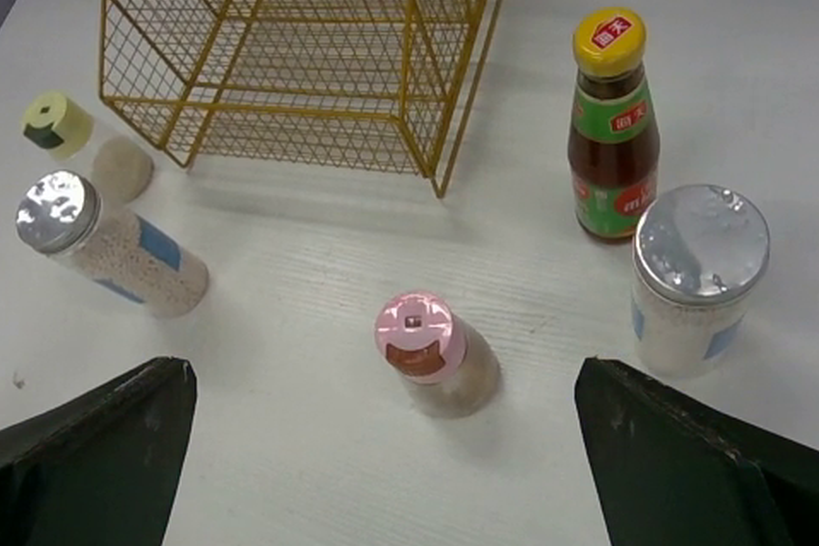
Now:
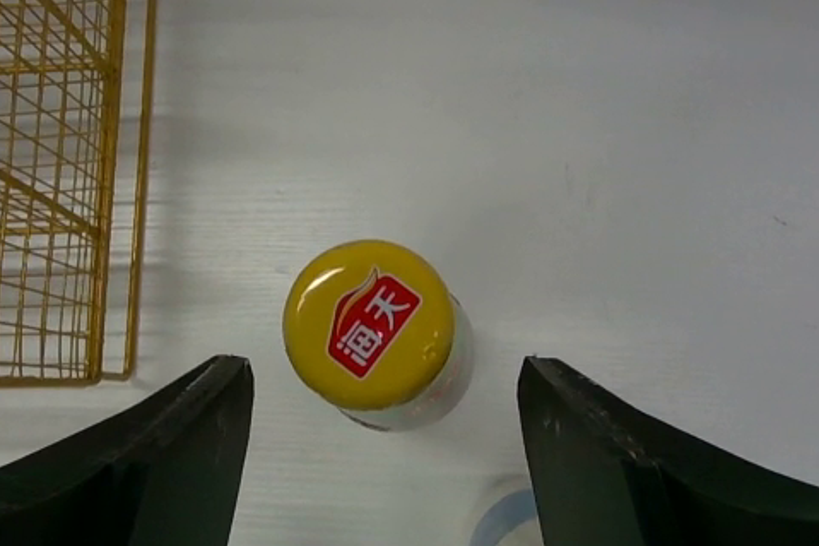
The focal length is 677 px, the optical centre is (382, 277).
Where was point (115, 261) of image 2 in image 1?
[444, 139]
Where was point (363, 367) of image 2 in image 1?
[601, 48]
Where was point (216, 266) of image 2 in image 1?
[504, 148]
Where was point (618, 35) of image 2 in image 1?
[804, 38]
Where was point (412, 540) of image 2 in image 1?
[596, 319]
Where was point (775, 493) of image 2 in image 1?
on the gripper
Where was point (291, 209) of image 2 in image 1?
[557, 122]
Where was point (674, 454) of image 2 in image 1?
on the gripper
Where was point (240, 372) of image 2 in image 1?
on the gripper
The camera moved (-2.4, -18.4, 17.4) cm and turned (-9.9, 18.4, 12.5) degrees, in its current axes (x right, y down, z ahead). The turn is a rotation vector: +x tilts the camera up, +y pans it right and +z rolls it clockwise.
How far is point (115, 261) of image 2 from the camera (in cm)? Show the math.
In image 1: (444, 139)
Lens distortion: small
Corrected for the turn = (444, 139) rotated by (9.9, -18.4, -12.5) degrees = (174, 19)
Parallax in y = 19 - 261 = -242 px
Pixels from centre = 19 - 277 = -258 px
Depth = (focal length * move down - pixels from centre * move ahead) / parallax = (677 * (-18.4) - (-258) * 17.4) / (-242) = (-12456.8 - (-4489.2)) / (-242) = -7967.6 / (-242) = 32.9 cm
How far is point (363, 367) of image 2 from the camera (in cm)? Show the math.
In image 1: (601, 48)
Lens distortion: small
Corrected for the turn = (601, 48) rotated by (9.9, -18.4, -12.5) degrees = (316, -100)
Parallax in y = -100 - 367 = -467 px
Pixels from centre = -100 - 277 = -377 px
Depth = (focal length * move down - pixels from centre * move ahead) / parallax = (677 * (-18.4) - (-377) * 17.4) / (-467) = (-12456.8 - (-6559.8)) / (-467) = -5897 / (-467) = 12.6 cm
